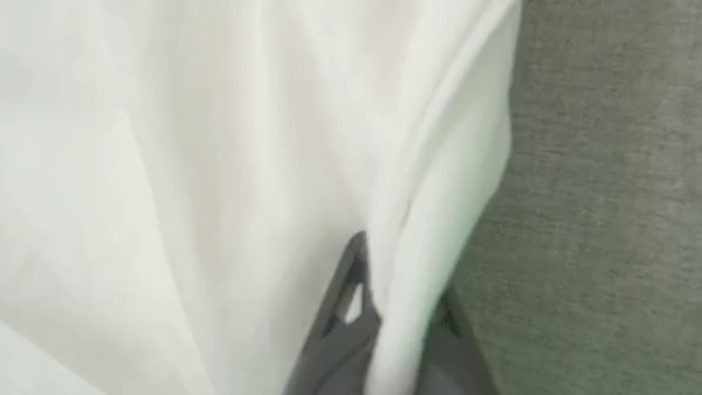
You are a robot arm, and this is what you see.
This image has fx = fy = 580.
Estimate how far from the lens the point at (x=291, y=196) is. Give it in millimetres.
122 mm
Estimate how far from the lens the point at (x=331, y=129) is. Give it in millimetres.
121 mm
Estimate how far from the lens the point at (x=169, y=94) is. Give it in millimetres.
142 mm
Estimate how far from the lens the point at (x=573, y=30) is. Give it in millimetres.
122 mm
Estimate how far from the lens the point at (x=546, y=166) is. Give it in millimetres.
121 mm
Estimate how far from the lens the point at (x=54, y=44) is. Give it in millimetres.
164 mm
